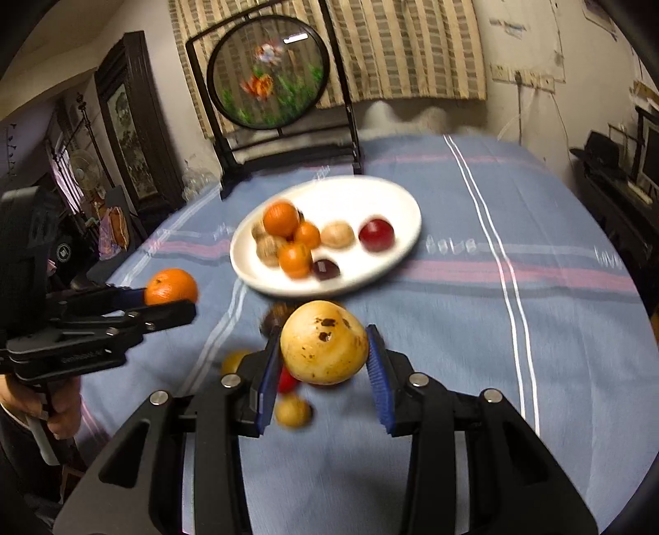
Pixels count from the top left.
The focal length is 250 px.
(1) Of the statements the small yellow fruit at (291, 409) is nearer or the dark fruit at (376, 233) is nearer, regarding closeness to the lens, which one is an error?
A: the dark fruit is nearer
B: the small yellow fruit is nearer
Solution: A
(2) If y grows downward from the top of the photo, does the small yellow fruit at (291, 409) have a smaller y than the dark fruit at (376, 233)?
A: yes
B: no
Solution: B
